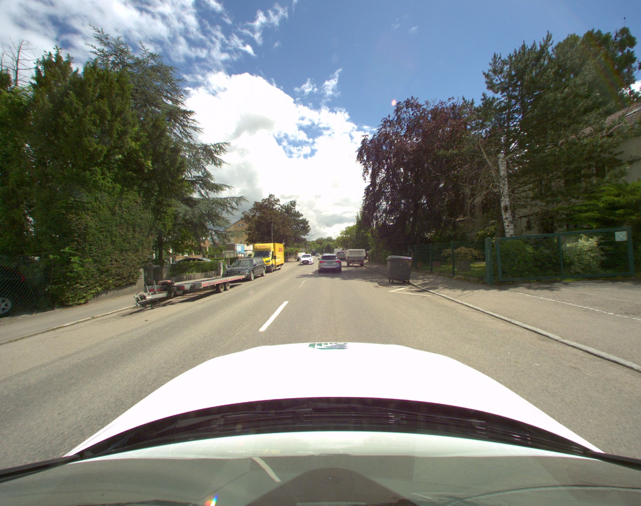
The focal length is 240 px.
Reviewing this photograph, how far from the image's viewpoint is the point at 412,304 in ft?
22.7

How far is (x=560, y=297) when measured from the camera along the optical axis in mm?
6348

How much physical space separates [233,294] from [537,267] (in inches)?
455

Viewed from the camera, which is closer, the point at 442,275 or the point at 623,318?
the point at 623,318

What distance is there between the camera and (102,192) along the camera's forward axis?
8.70m

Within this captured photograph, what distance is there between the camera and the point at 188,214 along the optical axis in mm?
13527

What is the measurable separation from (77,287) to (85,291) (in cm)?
32

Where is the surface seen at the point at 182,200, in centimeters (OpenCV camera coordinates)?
(-879, -311, 1478)

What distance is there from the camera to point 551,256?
855 centimetres

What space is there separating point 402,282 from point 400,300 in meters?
4.71

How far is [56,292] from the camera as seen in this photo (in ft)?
26.0

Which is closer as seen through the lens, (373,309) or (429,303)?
(373,309)

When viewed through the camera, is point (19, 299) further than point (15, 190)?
No

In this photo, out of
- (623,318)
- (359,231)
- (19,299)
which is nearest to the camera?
(623,318)

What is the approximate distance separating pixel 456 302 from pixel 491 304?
2.91 ft

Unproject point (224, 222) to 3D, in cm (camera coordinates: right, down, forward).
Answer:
(-757, -219, 1807)

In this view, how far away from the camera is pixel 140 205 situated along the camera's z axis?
10454 millimetres

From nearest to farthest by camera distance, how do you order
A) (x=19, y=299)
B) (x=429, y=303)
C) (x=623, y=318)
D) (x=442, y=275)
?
(x=623, y=318), (x=429, y=303), (x=19, y=299), (x=442, y=275)

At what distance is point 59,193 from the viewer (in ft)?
27.5

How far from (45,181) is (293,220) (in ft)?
135

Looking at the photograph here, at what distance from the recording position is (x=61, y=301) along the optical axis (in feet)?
27.1

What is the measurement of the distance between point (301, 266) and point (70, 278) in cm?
2153

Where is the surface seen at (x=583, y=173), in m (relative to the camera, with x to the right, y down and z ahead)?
(15.25, -4.53, 14.16)
